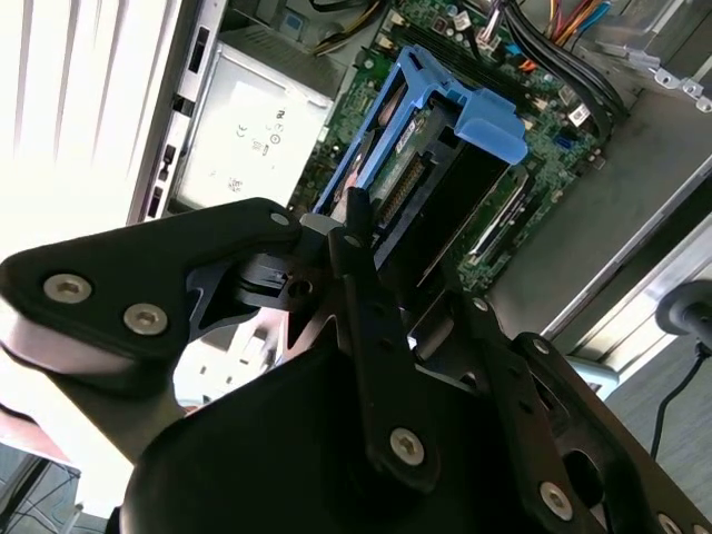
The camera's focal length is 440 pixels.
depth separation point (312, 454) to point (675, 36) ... 12.7 inches
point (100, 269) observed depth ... 2.9 inches
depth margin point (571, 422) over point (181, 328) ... 1.1 inches
